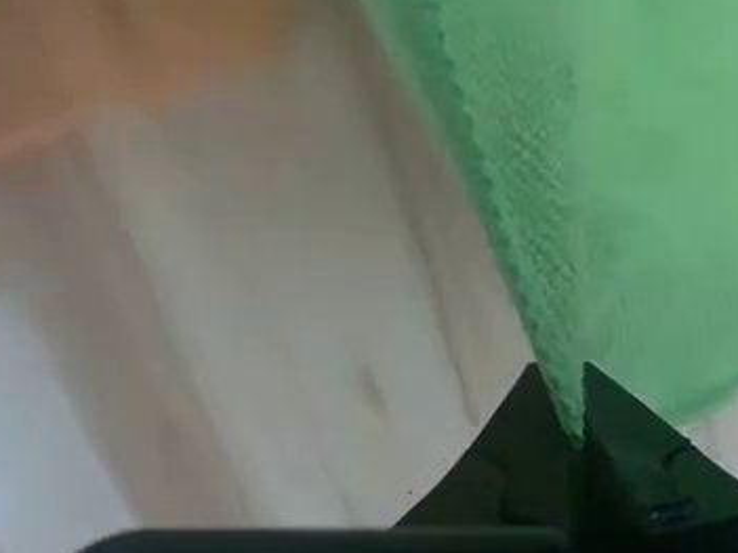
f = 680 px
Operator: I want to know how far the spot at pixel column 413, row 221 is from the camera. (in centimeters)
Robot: It's 19.3 cm away.
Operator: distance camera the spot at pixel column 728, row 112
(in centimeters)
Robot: It's 17.2 cm away.
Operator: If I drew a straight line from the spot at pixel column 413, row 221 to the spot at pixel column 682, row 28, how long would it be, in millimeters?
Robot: I'd say 89 mm.
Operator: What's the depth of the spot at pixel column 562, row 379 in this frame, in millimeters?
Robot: About 92 mm from the camera.
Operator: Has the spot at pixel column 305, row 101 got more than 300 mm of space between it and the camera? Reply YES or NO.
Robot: NO
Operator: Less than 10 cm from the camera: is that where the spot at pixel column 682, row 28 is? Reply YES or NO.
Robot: NO
